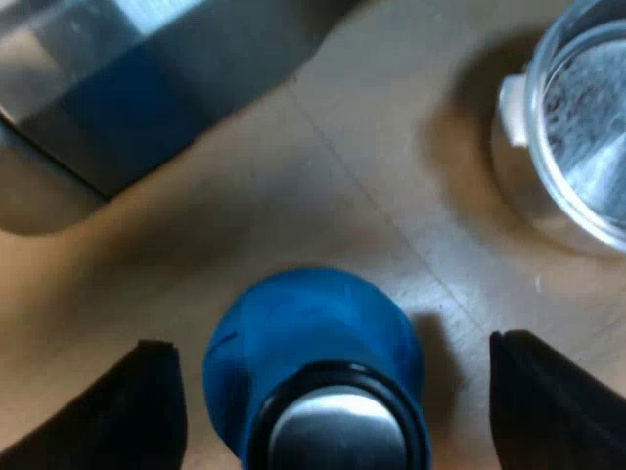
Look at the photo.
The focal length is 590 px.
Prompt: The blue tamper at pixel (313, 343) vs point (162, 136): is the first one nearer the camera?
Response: yep

